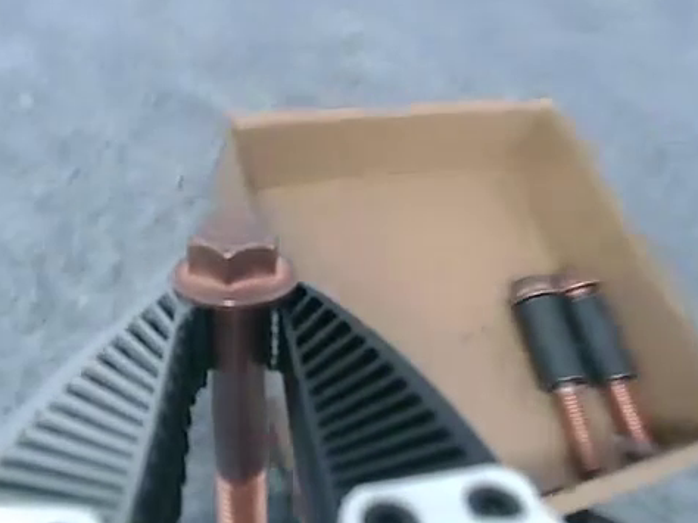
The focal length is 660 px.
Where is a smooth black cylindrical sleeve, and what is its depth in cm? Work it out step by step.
Pixel: (539, 314)
Edges: (534, 296), (563, 383)
Span in pixels = √((563 − 534)² + (383 − 296)²) = 92 px
Real span ≈ 3.3 cm
Distance = focal length × real span ÷ span in pixels = 660 × 3.3 ÷ 92 = 23.7 cm
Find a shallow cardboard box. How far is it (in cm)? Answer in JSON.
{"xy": [413, 211], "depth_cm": 28.8}
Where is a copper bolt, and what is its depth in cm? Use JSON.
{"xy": [231, 273], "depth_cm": 10.6}
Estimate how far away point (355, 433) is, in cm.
8.5
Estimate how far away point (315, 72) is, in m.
0.329
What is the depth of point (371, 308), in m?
0.256
